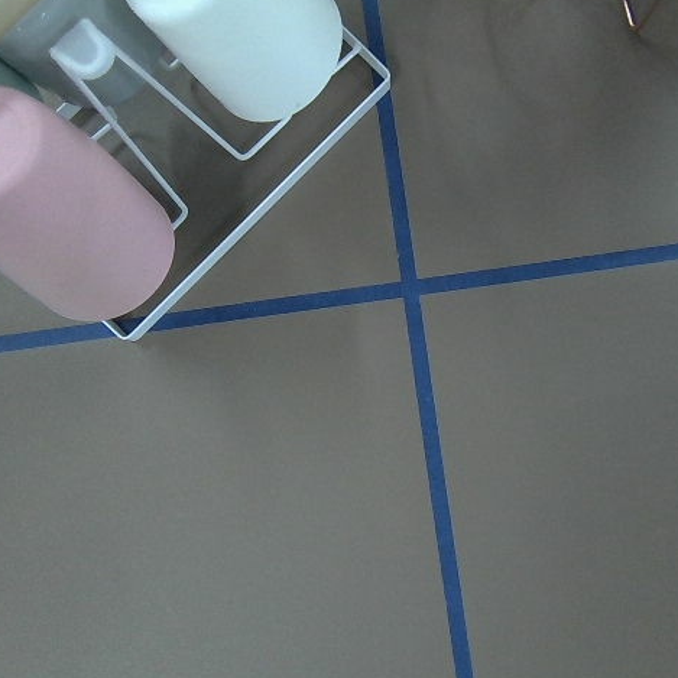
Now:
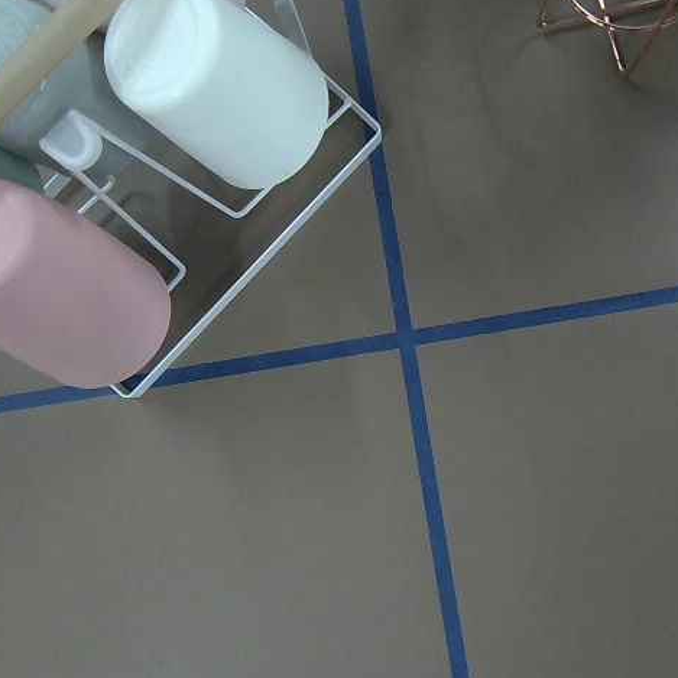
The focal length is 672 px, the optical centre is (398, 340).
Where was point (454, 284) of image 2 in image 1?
[460, 234]
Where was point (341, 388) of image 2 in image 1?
[343, 336]
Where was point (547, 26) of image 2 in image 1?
out of view
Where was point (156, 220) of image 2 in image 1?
[158, 162]
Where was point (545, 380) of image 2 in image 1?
[549, 333]
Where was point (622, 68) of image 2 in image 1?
[632, 24]
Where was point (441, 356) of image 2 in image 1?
[445, 306]
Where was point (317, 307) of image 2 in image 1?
[320, 254]
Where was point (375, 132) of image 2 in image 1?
[383, 79]
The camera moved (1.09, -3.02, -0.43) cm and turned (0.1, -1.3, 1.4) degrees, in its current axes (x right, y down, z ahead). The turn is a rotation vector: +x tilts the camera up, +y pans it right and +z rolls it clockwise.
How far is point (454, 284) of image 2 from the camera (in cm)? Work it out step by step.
In image 1: (460, 234)
Lens distortion: small
Corrected for the turn = (460, 234) rotated by (-0.1, 1.3, -1.4) degrees = (473, 233)
Parallax in y = 233 - 284 = -51 px
Pixels from centre = 233 - 340 = -107 px
Depth = (focal length * move down - pixels from centre * move ahead) / parallax = (672 * (-3.02) - (-107) * (-0.43)) / (-51) = (-2029.44 - 46.01) / (-51) = -2075.45 / (-51) = 40.7 cm
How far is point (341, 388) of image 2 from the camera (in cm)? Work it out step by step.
In image 1: (343, 336)
Lens distortion: small
Corrected for the turn = (343, 336) rotated by (-0.1, 1.3, -1.4) degrees = (358, 338)
Parallax in y = 338 - 388 = -50 px
Pixels from centre = 338 - 340 = -2 px
Depth = (focal length * move down - pixels from centre * move ahead) / parallax = (672 * (-3.02) - (-2) * (-0.43)) / (-50) = (-2029.44 - 0.86) / (-50) = -2030.3 / (-50) = 40.6 cm
